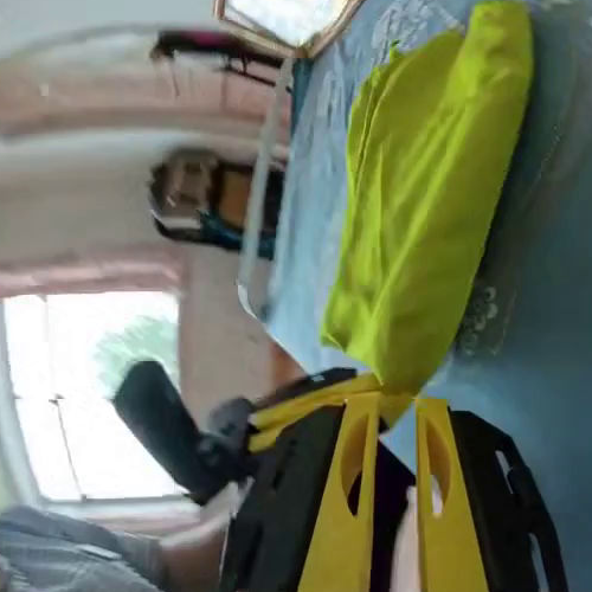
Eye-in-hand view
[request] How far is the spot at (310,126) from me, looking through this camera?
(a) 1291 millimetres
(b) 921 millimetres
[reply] (b)
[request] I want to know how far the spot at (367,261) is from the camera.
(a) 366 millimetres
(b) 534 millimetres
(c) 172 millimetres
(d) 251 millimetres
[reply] (a)
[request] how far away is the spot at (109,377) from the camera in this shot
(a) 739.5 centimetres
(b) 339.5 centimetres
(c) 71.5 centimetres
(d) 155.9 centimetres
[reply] (b)
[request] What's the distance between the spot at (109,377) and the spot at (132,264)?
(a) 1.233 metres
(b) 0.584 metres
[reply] (a)
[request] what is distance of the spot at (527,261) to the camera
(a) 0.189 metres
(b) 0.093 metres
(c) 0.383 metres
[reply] (a)
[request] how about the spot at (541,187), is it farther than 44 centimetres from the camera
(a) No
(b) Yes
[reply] (a)
